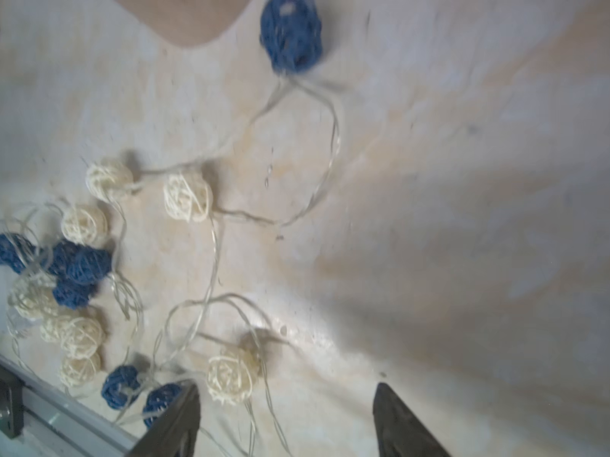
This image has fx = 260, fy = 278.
greater camera distance (pixel (498, 138), pixel (218, 419)): pixel (218, 419)
pixel (312, 156) camera depth: 13.2 centimeters
d(pixel (218, 419), pixel (489, 253)): 18.2 centimeters
